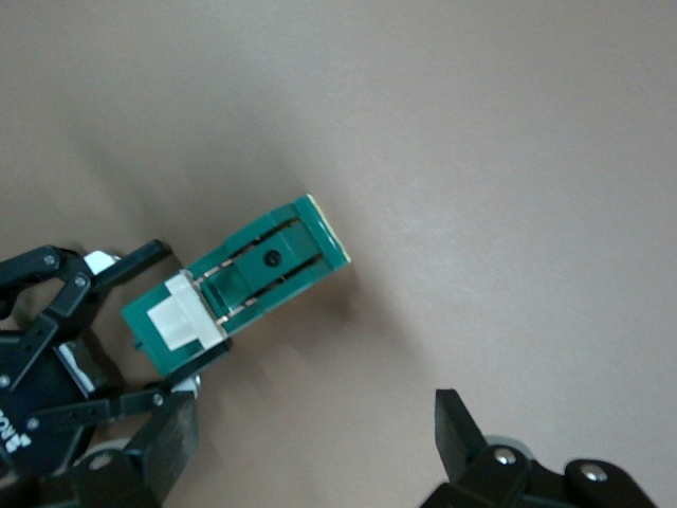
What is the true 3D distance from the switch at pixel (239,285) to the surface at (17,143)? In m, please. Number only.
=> 0.171
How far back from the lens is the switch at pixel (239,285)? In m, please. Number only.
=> 0.207
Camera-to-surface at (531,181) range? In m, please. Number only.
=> 0.236
